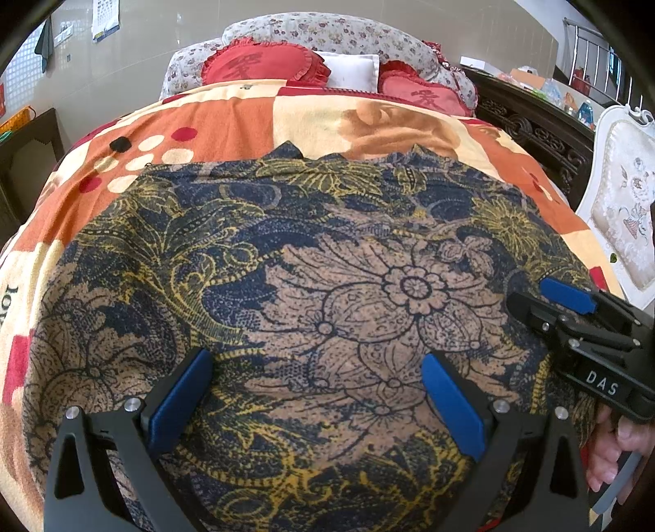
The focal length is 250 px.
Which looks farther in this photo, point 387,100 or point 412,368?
point 387,100

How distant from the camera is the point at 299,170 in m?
0.186

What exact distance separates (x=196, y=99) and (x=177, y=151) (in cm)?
14.3

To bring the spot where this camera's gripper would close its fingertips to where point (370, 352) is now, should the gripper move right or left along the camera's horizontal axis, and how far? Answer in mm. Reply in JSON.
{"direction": "right", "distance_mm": 24}

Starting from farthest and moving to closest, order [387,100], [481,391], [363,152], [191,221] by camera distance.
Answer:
1. [387,100]
2. [363,152]
3. [191,221]
4. [481,391]

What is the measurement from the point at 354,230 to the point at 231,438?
125 millimetres

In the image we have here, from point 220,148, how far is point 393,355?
0.796 feet

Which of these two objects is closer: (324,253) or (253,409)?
(253,409)

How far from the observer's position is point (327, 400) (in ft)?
0.299

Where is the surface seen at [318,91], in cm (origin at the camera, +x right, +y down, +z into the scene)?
(0.3, -29.8, 31.7)

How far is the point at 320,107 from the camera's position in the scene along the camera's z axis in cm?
25.3

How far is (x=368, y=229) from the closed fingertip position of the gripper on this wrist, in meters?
0.074

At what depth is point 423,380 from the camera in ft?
0.315

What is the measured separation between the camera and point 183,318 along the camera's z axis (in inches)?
4.31

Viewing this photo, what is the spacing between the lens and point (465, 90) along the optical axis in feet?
2.378

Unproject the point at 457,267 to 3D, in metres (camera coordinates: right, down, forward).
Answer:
(0.086, -0.007, 0.137)

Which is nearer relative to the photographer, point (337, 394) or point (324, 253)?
point (337, 394)

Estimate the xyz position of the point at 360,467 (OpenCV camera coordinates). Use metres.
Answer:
(0.016, 0.069, 0.071)

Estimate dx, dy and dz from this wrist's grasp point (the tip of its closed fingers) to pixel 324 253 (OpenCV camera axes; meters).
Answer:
(0.004, -0.048, 0.000)

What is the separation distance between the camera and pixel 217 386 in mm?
93

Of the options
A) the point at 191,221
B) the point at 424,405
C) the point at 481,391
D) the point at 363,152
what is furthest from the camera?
the point at 363,152

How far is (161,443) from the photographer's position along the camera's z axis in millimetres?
55

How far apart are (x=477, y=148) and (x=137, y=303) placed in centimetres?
40.9

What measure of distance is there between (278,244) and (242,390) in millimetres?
77

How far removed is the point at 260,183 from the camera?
0.569ft

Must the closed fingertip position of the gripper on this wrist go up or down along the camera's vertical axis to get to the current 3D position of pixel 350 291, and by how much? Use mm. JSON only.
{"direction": "up", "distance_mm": 29}
